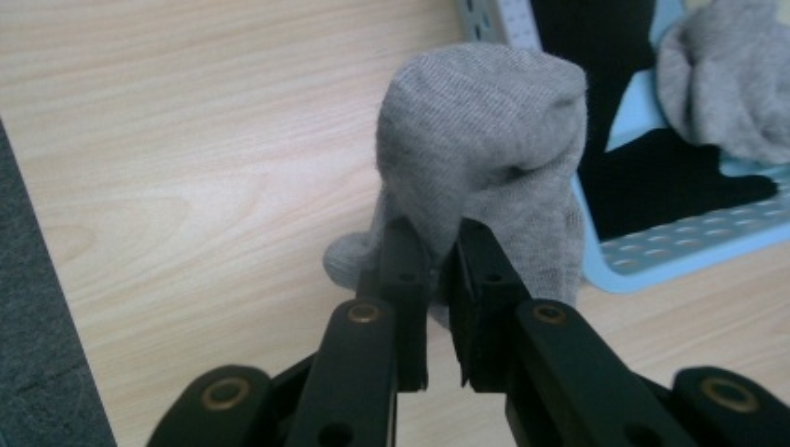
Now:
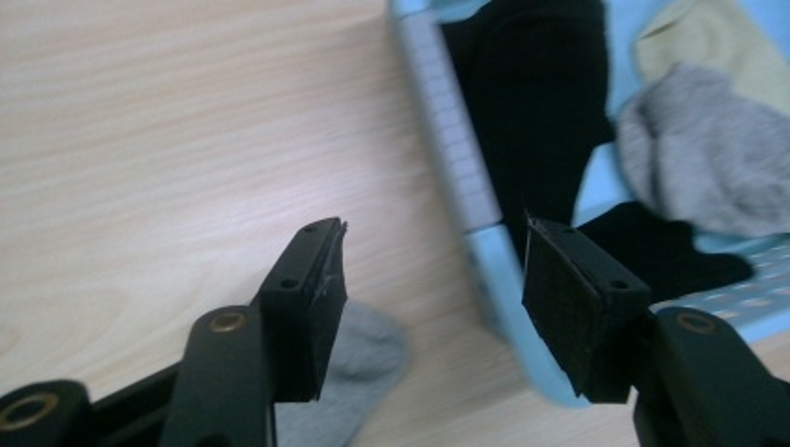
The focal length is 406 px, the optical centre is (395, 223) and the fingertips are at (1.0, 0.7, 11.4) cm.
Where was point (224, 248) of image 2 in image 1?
[279, 161]
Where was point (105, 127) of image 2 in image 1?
[158, 38]
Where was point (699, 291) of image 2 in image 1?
[726, 207]
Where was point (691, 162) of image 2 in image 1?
[726, 89]
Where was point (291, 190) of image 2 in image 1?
[342, 107]
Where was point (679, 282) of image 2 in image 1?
[706, 200]
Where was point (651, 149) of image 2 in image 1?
[688, 76]
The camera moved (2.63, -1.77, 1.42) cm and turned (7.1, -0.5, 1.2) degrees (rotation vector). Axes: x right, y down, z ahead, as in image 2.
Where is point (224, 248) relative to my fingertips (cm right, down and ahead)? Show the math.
Match in image 1: (279, 161)
Lens distortion: small
Corrected for the turn = (279, 161) rotated by (-7.1, 0.5, -1.2) degrees = (283, 214)
Shift in x = 283 - 224 = 59 px
Pixels from centre = 283 - 395 = -112 px
Depth = (focal length * move right - pixels from centre * move ahead) / shift = (406 * 2.63 - (-112) * 1.42) / 59 = (1067.78 - (-159.04)) / 59 = 1226.82 / 59 = 20.8 cm
Right of the camera = (x - centre x) * depth / focal length = (224 - 395) * 20.8 / 406 = -8.8 cm
Down from the camera = (y - centre y) * depth / focal length = (248 - 223) * 20.8 / 406 = 1.3 cm
From the fingertips = (right, down, depth) - fingertips = (-8.8, 1.3, 20.8) - (1.0, 0.7, 11.4) = (-9.8, 0.6, 9.4) cm
Between the fingers? no
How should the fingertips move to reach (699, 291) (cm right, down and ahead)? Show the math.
Match in image 1: (726, 207)
Lens distortion: small
Corrected for the turn = (726, 207) rotated by (-7.1, 0.5, -1.2) degrees = (733, 250)
Shift in y = 250 - 291 = -41 px
Pixels from centre = 250 - 223 = 27 px
Depth = (focal length * move down - pixels from centre * move ahead) / shift = (406 * (-1.77) - 27 * 1.42) / (-41) = (-718.62 - 38.34) / (-41) = -756.96 / (-41) = 18.5 cm
Right of the camera = (x - centre x) * depth / focal length = (699 - 395) * 18.5 / 406 = 13.9 cm
Down from the camera = (y - centre y) * depth / focal length = (291 - 223) * 18.5 / 406 = 3.1 cm
From the fingertips = (right, down, depth) - fingertips = (13.9, 3.1, 18.5) - (1.0, 0.7, 11.4) = (12.9, 2.4, 7.1) cm
Between the fingers? no
